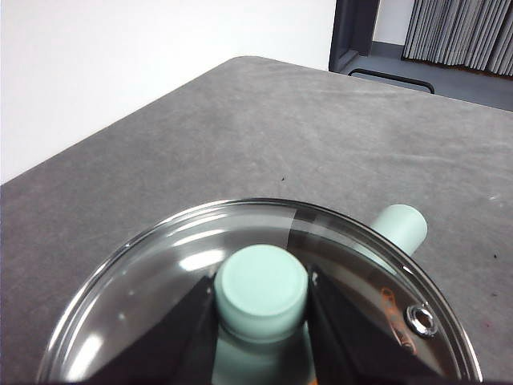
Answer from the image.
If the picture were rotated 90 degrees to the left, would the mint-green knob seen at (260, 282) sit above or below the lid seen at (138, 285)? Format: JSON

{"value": "above"}

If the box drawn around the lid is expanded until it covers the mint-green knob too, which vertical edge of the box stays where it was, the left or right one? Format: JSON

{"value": "left"}

